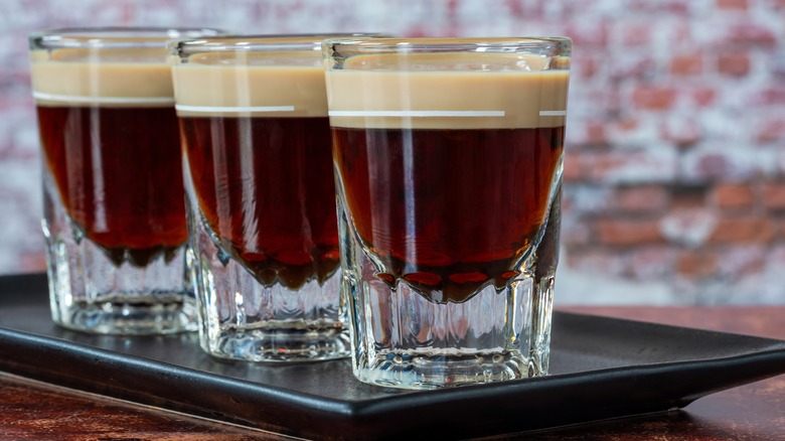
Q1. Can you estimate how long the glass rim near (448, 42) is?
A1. 5.1 cm.

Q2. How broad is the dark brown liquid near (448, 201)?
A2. 4.3 cm.

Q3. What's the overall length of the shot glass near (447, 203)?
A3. 7.3 cm.

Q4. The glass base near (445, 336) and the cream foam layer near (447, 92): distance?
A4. 5.3 cm.

